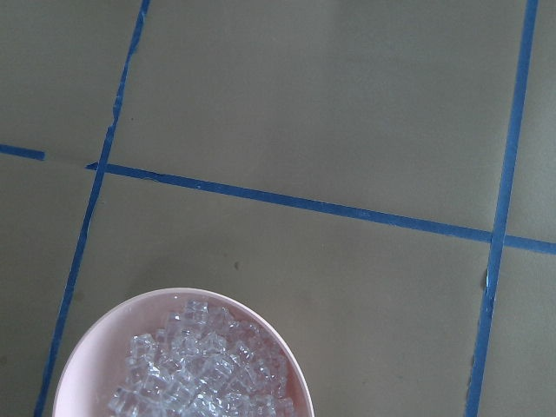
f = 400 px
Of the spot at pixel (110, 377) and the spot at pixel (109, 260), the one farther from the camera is the spot at pixel (109, 260).
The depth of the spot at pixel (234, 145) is 41.8 cm.
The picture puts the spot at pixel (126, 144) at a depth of 43.7 cm.
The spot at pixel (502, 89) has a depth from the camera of 38.6 cm.
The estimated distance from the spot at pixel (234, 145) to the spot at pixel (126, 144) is 12.1 cm.
